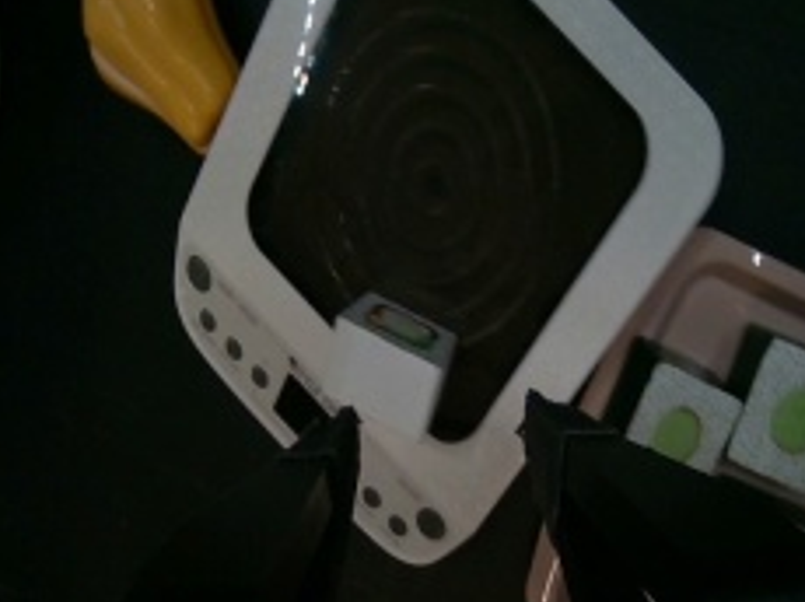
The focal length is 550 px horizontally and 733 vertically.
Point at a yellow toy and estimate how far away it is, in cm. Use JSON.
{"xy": [162, 43], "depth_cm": 23.1}
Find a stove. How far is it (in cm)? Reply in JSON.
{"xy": [453, 215], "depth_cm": 22.9}
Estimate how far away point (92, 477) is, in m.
0.330
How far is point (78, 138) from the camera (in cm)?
28.5
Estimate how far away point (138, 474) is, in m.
0.318
